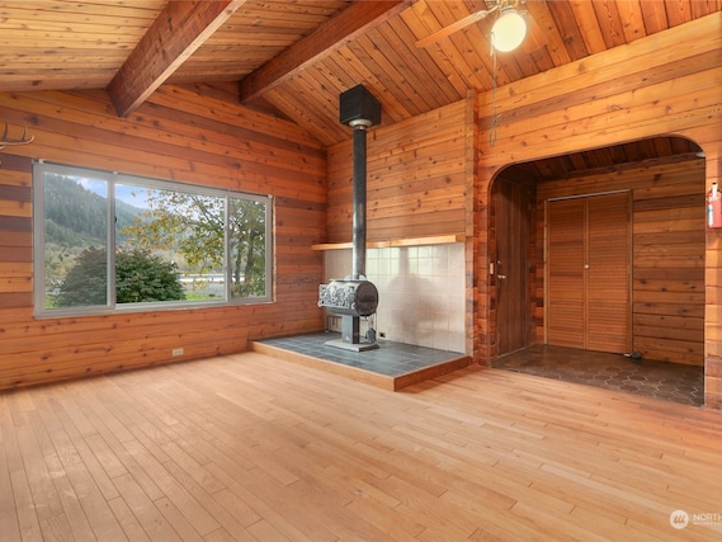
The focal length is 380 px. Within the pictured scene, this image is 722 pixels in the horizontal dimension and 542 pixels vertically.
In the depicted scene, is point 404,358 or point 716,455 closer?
point 716,455

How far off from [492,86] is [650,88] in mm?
1430

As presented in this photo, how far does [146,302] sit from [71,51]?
2.51 metres

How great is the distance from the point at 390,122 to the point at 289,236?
215 centimetres

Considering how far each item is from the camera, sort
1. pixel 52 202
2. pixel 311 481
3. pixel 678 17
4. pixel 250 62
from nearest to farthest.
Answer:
pixel 311 481 < pixel 678 17 < pixel 52 202 < pixel 250 62

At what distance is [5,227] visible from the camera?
3.43 meters

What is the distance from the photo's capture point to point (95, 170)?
3.97 m

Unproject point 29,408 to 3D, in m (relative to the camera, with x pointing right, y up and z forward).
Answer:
(-2.67, -1.10, 3.03)

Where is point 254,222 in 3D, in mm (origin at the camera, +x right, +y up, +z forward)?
(-1493, 675, 5296)

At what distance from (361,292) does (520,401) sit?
6.46ft

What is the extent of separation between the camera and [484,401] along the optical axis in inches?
125

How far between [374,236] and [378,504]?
396 centimetres

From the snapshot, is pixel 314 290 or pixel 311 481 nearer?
pixel 311 481

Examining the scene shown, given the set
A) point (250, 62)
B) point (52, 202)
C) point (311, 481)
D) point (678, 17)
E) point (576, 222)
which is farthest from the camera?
point (576, 222)

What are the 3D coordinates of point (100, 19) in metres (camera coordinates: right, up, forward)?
(-1.96, 1.89, 2.84)

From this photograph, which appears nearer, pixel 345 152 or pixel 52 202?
pixel 52 202

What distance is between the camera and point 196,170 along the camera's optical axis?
4.66 metres

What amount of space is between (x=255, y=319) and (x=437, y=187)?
2.97 m

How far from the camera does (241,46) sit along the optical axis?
4063 mm

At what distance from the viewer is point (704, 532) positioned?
1.63m

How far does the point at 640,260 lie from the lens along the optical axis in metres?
4.77

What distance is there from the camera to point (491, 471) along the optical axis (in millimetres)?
2100

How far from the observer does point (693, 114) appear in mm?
3080
